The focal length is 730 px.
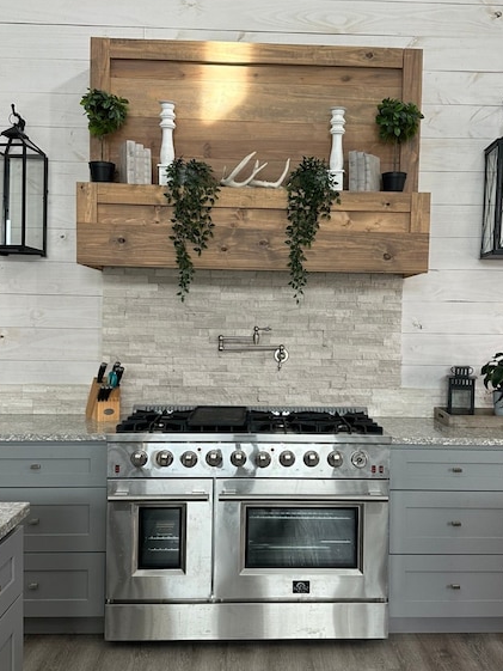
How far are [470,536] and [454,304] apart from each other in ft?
4.20

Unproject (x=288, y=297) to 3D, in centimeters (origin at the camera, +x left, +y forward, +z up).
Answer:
(-20, 396, 21)

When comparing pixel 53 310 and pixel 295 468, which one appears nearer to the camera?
pixel 295 468

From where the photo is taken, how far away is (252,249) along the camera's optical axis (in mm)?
3556

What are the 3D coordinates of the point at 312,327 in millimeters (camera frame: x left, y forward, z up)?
(-332, 3966, 44)

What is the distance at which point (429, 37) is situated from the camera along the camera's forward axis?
3.99 meters

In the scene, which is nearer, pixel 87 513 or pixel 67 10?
pixel 87 513

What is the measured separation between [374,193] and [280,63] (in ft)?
2.77

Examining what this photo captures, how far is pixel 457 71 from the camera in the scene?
398 centimetres

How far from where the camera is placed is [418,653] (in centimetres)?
322

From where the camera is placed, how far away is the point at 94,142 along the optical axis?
375cm

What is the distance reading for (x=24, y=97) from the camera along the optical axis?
13.1 ft

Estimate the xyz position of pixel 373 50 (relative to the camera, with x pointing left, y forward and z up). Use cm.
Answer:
(-61, 370, 143)

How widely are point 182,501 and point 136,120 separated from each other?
1.94m

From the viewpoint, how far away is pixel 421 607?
11.0 feet

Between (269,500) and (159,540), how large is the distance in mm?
523

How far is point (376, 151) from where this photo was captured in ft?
12.6

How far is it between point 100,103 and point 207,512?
2002 millimetres

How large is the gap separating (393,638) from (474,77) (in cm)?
294

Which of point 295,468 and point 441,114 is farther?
point 441,114

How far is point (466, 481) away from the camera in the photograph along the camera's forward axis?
11.0 feet
